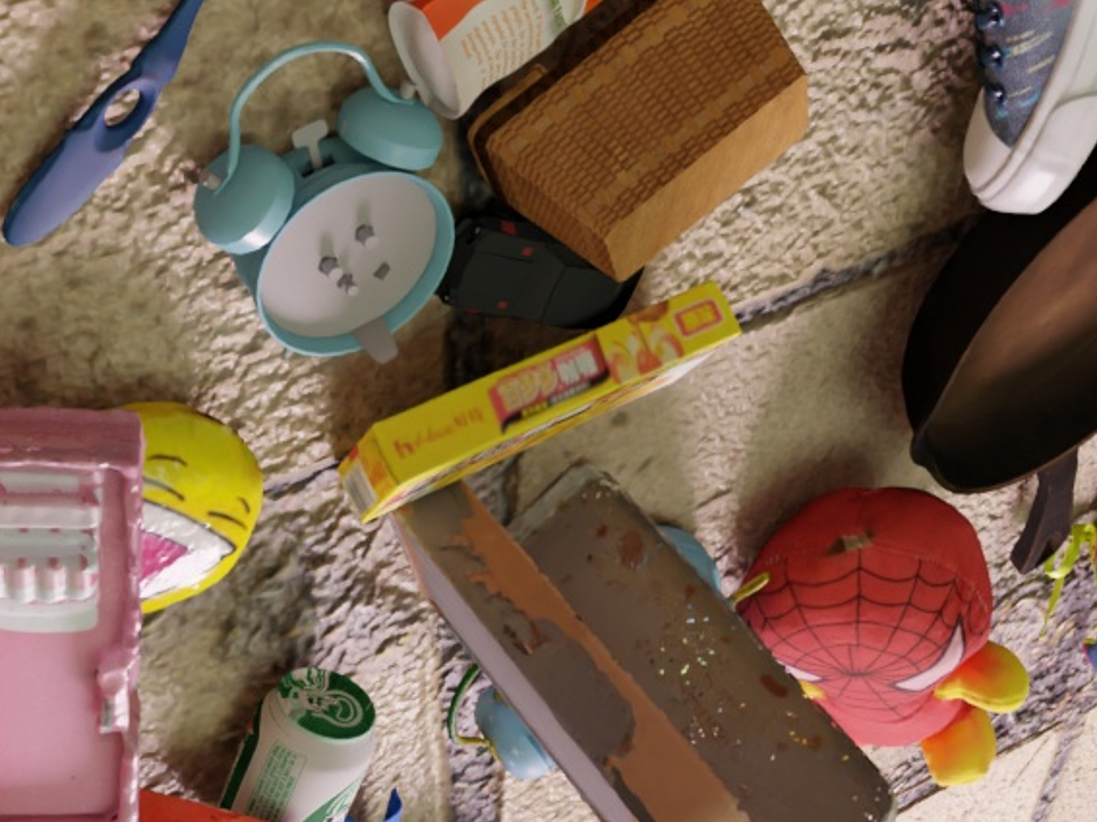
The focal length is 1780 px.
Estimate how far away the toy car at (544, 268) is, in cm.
66.7
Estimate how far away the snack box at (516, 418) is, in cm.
68.7
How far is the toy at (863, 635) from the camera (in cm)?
91.3
